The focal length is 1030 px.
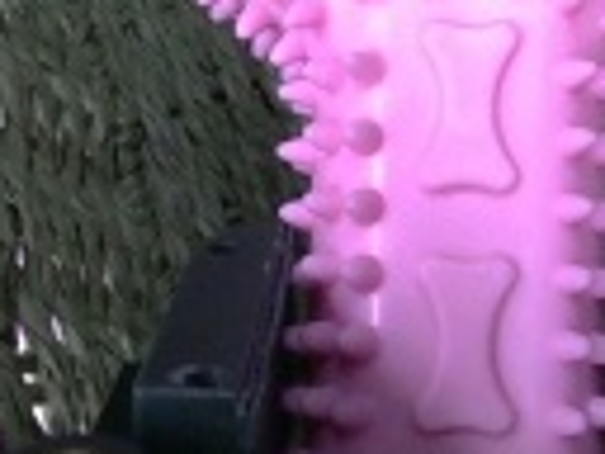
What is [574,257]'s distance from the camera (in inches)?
3.03

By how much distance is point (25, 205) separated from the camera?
143 mm

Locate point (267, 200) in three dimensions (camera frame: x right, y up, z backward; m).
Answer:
(-0.006, 0.005, -0.187)

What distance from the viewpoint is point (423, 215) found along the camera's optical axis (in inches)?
3.05

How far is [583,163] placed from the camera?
0.077 m

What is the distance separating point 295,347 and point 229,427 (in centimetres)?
1.4

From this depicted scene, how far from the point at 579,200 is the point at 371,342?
0.062ft

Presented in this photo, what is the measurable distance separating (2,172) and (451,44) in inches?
3.14

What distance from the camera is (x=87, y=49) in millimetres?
194

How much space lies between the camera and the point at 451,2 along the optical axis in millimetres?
78

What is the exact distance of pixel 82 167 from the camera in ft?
0.564

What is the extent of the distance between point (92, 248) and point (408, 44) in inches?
3.74

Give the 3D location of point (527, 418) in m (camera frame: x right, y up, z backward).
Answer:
(0.017, -0.014, -0.075)

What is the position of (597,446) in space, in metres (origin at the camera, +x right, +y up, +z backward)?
(0.023, -0.017, -0.078)

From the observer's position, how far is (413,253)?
77 mm

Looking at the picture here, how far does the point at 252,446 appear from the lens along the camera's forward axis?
2.72 inches
